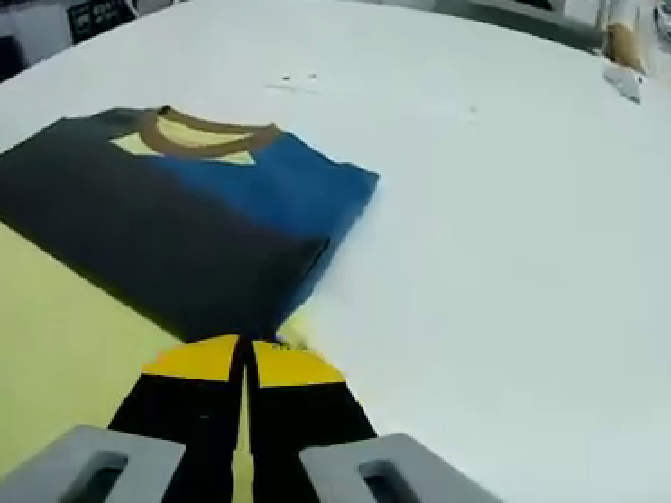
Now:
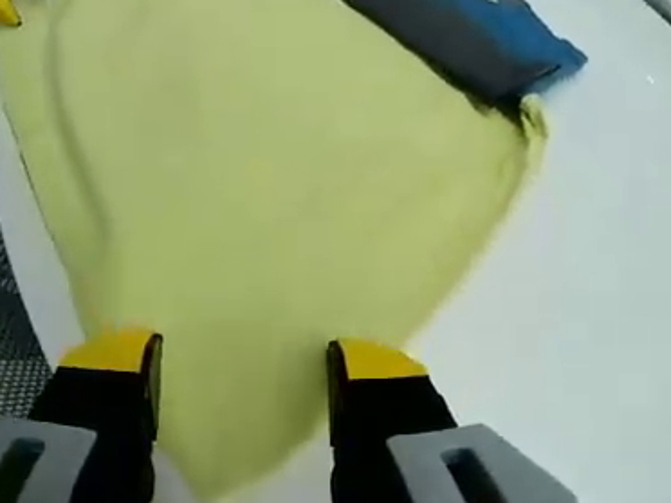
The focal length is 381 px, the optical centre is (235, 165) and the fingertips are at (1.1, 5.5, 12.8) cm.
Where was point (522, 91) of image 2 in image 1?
[281, 314]
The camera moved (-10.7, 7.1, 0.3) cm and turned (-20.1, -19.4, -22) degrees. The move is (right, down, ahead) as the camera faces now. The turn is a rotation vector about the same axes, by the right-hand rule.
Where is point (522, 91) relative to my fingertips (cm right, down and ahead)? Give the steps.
Same point in image 1: (281, 314)
Lens distortion: too large to triangulate
Depth by eye ≈ 18.4 cm
Right of the camera ≈ 17.8 cm
Down from the camera ≈ -4.6 cm
From the fingertips = (right, down, depth) − fingertips = (17.8, -4.6, 18.4) − (1.1, 5.5, 12.8) = (16.7, -10.1, 5.6) cm
If I closed now, would that point be between the fingertips? no
